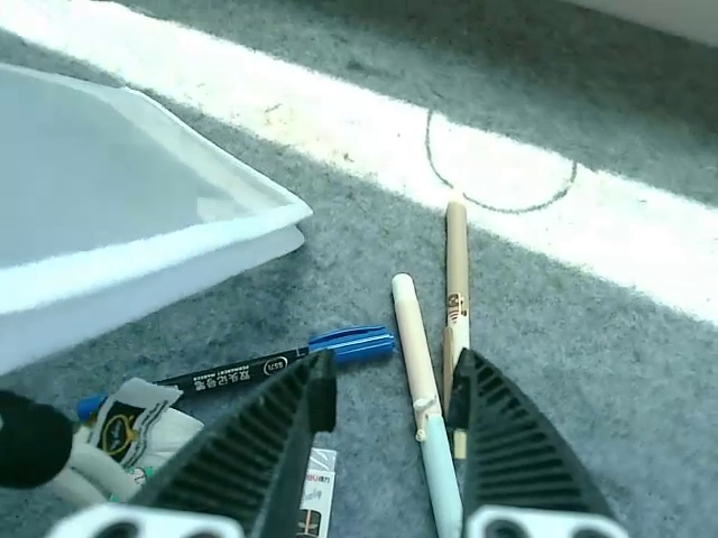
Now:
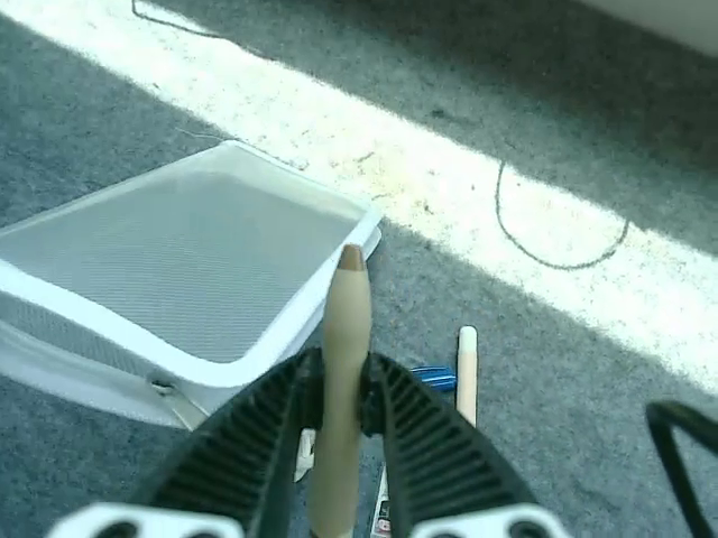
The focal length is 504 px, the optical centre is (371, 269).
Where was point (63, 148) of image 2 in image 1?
out of view
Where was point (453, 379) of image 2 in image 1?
[391, 339]
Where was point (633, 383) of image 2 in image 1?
[613, 333]
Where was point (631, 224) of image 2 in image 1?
[579, 165]
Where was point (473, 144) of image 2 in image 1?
[396, 94]
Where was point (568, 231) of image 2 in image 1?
[511, 174]
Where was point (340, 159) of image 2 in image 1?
[243, 110]
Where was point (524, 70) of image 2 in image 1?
[443, 29]
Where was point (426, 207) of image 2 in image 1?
[346, 156]
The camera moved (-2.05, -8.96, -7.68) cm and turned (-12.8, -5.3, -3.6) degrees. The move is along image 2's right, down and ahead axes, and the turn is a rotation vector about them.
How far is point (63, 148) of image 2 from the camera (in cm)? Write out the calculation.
Match in image 1: out of view, so can't triangulate
Estimated depth ≈ 36.2 cm
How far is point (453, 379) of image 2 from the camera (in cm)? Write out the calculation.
Match in image 1: (391, 339)
Lens distortion: small
Corrected for the turn = (391, 339) rotated by (12.8, 5.3, 3.6) degrees = (437, 229)
Disparity in y = 229 − 379 = -150 px
Pixels from centre = 229 − 269 = -40 px
Depth = (focal length × move down − pixels from centre × move ahead) / disparity = (504 × (-8.96) − (-40) × (-7.68)) / (-150) = (-4515.84 − 307.2) / (-150) = -4823.04 / (-150) = 32.2 cm
